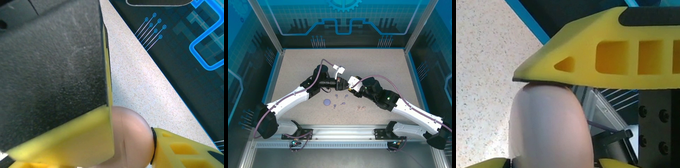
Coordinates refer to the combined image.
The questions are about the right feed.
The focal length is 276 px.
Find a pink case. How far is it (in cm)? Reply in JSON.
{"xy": [549, 157], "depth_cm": 7.1}
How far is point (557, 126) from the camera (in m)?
0.074
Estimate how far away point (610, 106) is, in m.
0.765
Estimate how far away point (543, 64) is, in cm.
8.2
